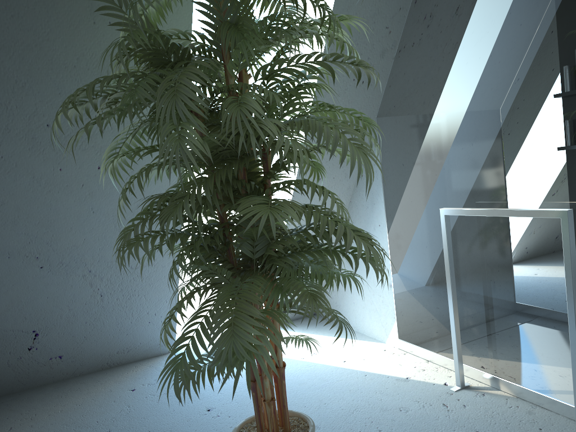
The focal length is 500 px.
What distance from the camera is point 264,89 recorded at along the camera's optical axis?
1.39 meters

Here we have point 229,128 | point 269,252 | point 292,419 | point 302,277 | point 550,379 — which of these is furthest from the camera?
point 550,379

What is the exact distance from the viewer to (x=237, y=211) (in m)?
1.21

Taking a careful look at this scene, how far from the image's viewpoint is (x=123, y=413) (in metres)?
2.53

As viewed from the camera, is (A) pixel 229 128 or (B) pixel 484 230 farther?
(B) pixel 484 230

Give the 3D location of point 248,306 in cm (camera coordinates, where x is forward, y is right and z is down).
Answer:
(124, -10, 23)

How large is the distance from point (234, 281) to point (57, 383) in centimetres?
215

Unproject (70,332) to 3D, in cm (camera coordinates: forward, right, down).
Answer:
(287, -125, 67)

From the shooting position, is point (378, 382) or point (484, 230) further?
point (378, 382)

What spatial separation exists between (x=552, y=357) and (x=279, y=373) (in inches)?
46.3

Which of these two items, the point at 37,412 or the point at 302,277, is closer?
the point at 302,277

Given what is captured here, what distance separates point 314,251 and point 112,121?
1.26 metres

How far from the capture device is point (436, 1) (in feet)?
7.61

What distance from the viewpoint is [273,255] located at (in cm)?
140

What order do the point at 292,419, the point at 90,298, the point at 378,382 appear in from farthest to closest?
the point at 90,298, the point at 378,382, the point at 292,419

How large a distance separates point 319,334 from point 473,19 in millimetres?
2144

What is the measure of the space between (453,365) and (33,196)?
2.19m

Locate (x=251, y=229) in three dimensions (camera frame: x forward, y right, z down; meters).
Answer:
(1.42, -0.11, 0.04)

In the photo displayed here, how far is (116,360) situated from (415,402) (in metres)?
1.92

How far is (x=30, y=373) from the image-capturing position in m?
2.94

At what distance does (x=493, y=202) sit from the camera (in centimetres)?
219

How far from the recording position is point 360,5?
2.36 m

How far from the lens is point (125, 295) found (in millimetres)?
2875
